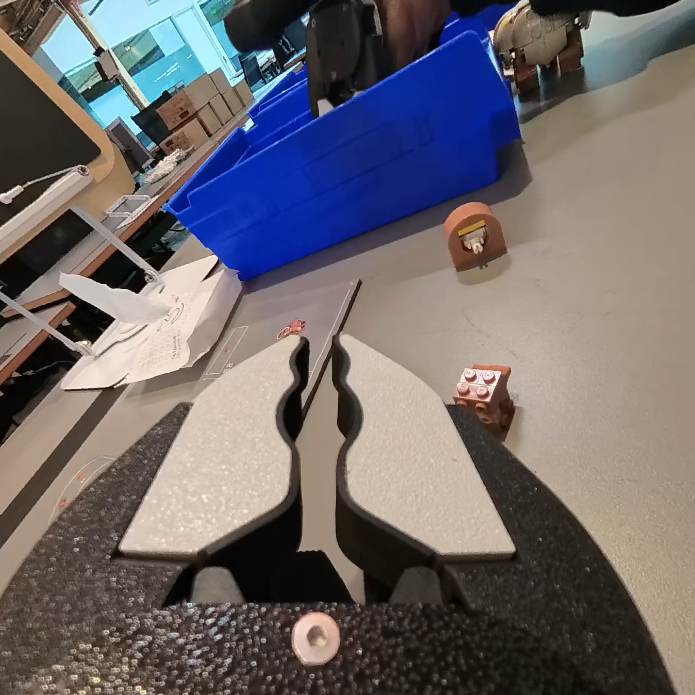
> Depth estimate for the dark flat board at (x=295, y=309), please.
~32.9cm.
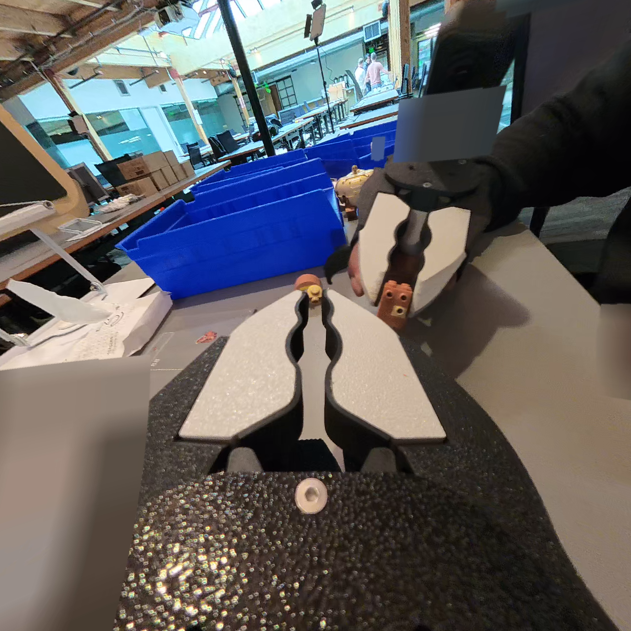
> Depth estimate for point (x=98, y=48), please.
~464.5cm.
